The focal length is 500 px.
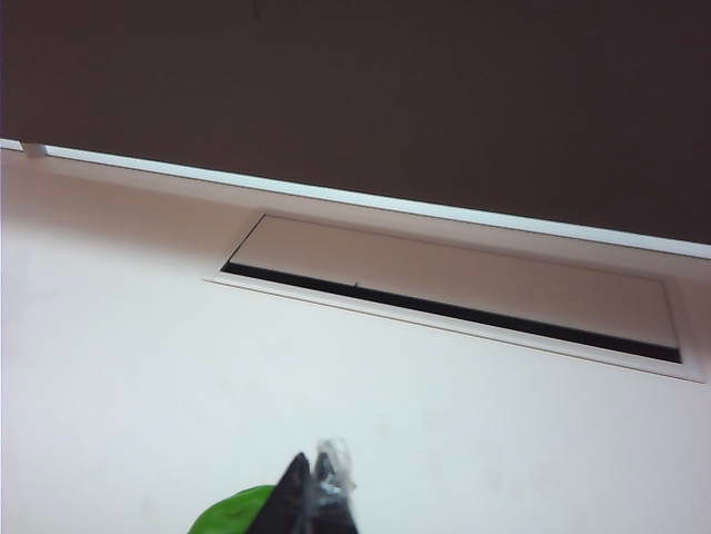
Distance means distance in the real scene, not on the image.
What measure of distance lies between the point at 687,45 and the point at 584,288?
7.65 inches

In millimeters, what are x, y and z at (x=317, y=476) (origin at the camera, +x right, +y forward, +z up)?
(-8, 91, -38)

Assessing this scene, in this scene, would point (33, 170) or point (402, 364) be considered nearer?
point (402, 364)

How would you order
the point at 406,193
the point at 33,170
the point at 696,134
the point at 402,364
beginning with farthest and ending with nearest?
the point at 33,170
the point at 406,193
the point at 696,134
the point at 402,364

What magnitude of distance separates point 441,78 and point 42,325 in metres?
0.375

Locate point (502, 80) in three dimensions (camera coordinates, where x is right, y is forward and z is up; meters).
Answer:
(0.113, 0.408, 0.148)

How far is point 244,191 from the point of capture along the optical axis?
1.806 feet

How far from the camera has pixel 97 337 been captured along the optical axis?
387mm

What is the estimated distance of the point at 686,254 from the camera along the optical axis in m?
0.466

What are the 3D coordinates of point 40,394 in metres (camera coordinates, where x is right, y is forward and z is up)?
(-0.220, 0.347, -0.088)

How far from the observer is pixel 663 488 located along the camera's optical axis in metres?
0.296

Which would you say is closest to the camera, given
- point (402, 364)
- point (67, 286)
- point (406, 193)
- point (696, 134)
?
point (402, 364)

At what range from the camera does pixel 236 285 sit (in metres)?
0.433

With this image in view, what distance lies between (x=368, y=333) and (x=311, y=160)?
0.656ft

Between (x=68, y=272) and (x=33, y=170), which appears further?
(x=33, y=170)

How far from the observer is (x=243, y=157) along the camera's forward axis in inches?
20.59

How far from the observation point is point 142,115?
52.5 centimetres

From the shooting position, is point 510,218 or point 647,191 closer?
point 647,191

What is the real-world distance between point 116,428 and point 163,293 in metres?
0.129

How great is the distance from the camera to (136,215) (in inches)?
20.28

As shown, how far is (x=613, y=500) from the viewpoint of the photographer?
29.1 centimetres

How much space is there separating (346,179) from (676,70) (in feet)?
0.940

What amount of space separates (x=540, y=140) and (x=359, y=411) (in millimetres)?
270
